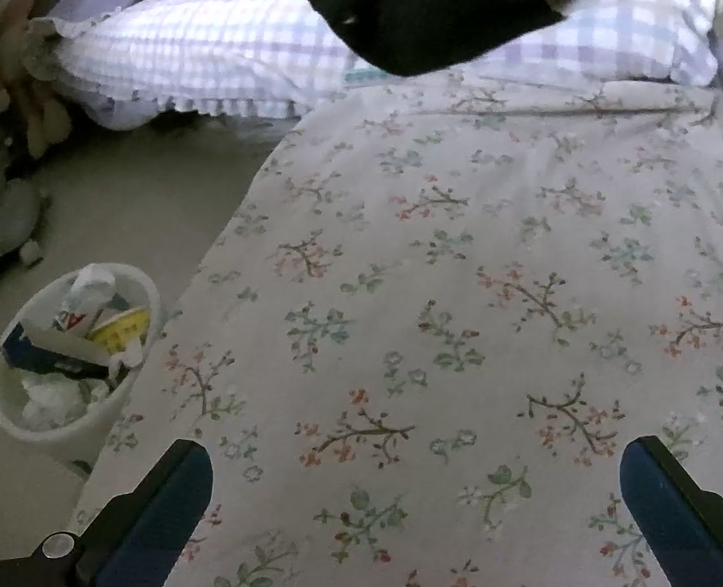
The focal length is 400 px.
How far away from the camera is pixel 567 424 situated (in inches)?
7.99

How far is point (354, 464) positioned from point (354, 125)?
37.7 centimetres

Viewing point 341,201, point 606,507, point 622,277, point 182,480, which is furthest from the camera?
point 341,201

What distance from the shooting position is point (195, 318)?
314 millimetres

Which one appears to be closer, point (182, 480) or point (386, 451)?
point (182, 480)

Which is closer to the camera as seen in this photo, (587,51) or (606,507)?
(606,507)

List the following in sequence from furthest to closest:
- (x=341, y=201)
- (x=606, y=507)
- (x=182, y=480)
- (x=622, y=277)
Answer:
(x=341, y=201), (x=622, y=277), (x=606, y=507), (x=182, y=480)

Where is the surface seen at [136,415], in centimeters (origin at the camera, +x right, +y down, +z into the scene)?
(-16.1, 8.5, 26.4)

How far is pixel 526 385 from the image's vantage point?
0.735 feet

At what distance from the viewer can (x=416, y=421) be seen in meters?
0.224

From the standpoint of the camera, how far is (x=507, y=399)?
0.725 feet

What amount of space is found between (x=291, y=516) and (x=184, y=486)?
130 millimetres

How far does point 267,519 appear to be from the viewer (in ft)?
0.652

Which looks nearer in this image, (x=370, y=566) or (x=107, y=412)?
(x=370, y=566)

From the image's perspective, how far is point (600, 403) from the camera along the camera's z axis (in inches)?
8.10

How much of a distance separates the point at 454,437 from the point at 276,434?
0.328ft

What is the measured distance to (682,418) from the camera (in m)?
0.184

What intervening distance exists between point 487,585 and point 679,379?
0.537ft

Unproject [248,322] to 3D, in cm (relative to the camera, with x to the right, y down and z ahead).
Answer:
(-8.1, 2.0, 29.7)

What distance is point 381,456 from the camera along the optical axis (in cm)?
21.4

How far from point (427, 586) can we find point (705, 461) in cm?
16.3

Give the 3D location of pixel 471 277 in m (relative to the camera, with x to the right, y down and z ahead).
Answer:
(0.075, -0.011, 0.285)

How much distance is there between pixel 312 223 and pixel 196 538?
25.8 centimetres
